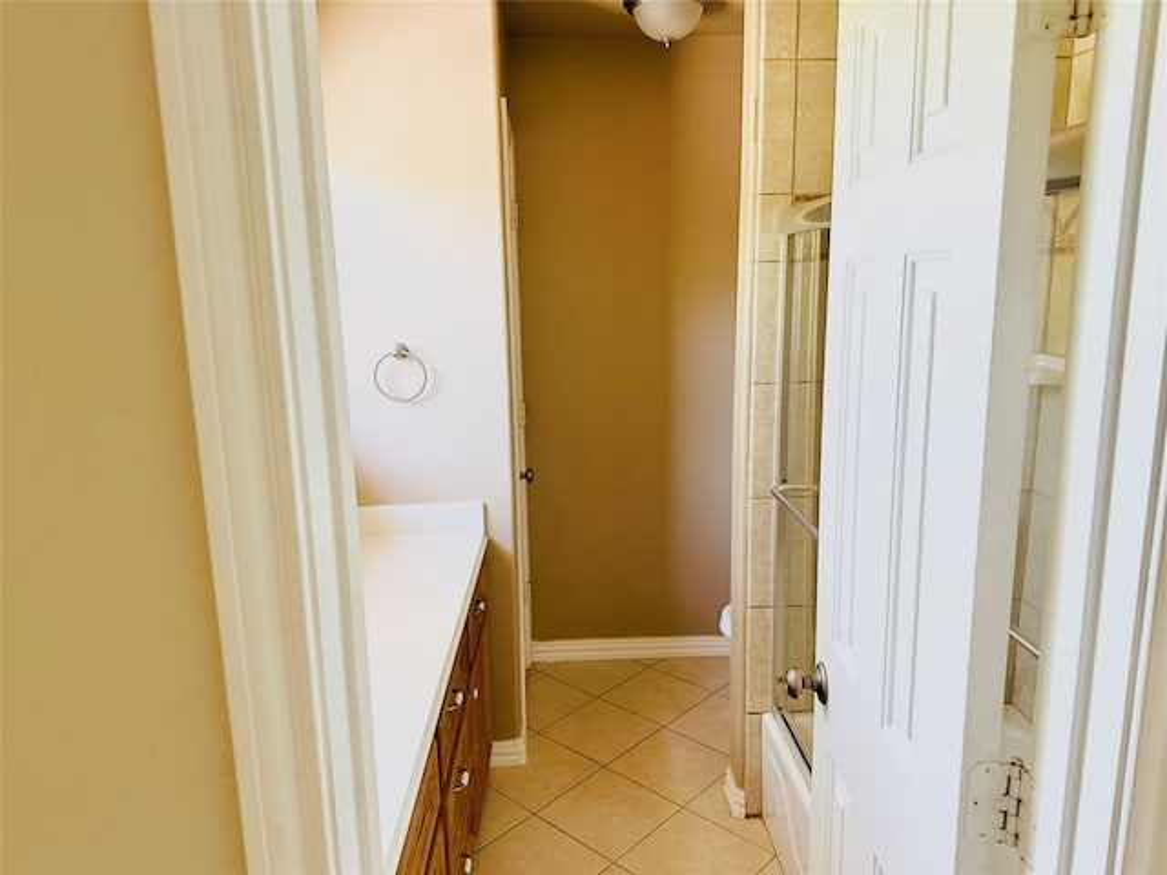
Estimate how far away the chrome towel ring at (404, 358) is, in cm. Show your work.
Opposite edges: (401, 342), (401, 404)
Actual size ≈ 19.7 cm
Size in the image = 404 - 342 = 62 px
Focal length ≈ 750 px
Distance from the camera = focal length × actual size / size in the image = 750 × 19.7 / 62 = 238.3 cm
